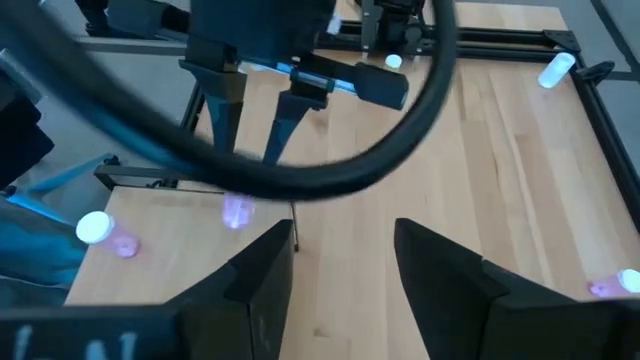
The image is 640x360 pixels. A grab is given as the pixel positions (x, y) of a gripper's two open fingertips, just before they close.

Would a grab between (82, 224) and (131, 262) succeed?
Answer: Yes

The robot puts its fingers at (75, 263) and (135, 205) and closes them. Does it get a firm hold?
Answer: Yes

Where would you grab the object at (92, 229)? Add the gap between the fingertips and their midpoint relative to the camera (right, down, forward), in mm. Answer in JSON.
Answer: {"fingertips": [[91, 260], [130, 215]], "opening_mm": 49, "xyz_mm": [-191, 56, 292]}

